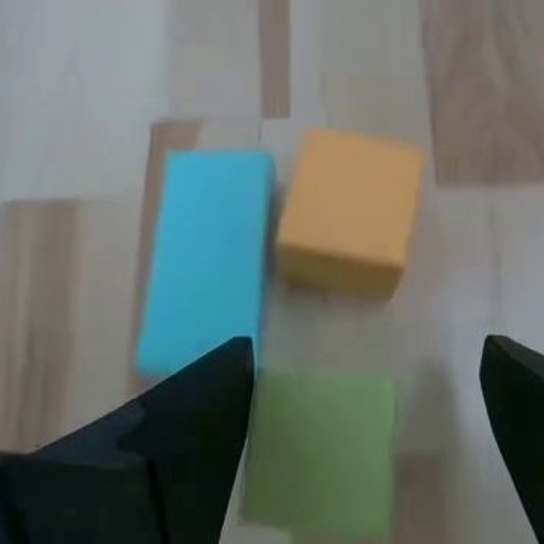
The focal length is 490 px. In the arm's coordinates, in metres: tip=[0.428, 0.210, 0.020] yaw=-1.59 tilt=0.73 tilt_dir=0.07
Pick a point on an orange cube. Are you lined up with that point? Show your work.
Orange cube: at (349, 204)
Spot straight below the gripper: (371, 373)
Offset right in the picture ≈ -0.005 m
Offset up in the picture ≈ 0.033 m
Picture right, in the arm's axes = (cos(yaw), sin(yaw)) = (cos(-1.59), sin(-1.59)) = (-0.019, -1.000)
Picture up, in the arm's axes = (-sin(yaw), cos(yaw)) = (1.000, -0.019)
Move = offset right × picture right + offset up × picture up = -0.005 × (-0.019, -1.000) + 0.033 × (1.000, -0.019) = (0.033, 0.004) m
New position = tip + move = (0.428, 0.210) + (0.033, 0.004) = (0.461, 0.214) m
Distance to move = √(0.033² + 0.004²) = 0.033 m
Lined up (within 0.02 m)? 0.033 ≥ 0.02, so no
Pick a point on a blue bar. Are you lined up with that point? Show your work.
Blue bar: at (204, 253)
Spot straight below the gripper: (371, 373)
Offset right in the picture ≈ -0.042 m
Offset up in the picture ≈ 0.027 m
Picture right, in the arm's axes = (cos(yaw), sin(yaw)) = (cos(-1.59), sin(-1.59)) = (-0.019, -1.000)
Picture up, in the arm's axes = (-sin(yaw), cos(yaw)) = (1.000, -0.019)
Move = offset right × picture right + offset up × picture up = -0.042 × (-0.019, -1.000) + 0.027 × (1.000, -0.019) = (0.028, 0.041) m
New position = tip + move = (0.428, 0.210) + (0.028, 0.041) = (0.456, 0.251) m
Distance to move = √(0.028² + 0.041²) = 0.050 m
Lined up (within 0.02 m)? 0.050 ≥ 0.02, so no
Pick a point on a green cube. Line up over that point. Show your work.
Green cube: at (321, 451)
Spot straight below the gripper: (371, 373)
Offset right in the picture ≈ -0.012 m
Offset up in the picture ≈ -0.019 m
Picture right, in the arm's axes = (cos(yaw), sin(yaw)) = (cos(-1.59), sin(-1.59)) = (-0.019, -1.000)
Picture up, in the arm's axes = (-sin(yaw), cos(yaw)) = (1.000, -0.019)
Move = offset right × picture right + offset up × picture up = -0.012 × (-0.019, -1.000) + (-0.019) × (1.000, -0.019) = (-0.019, 0.012) m
New position = tip + move = (0.428, 0.210) + (-0.019, 0.012) = (0.409, 0.222) m
Distance to move = √((-0.019)² + 0.012²) = 0.022 m
Lined up to begin with (within 0.02 m)? 0.022 ≥ 0.02, so no
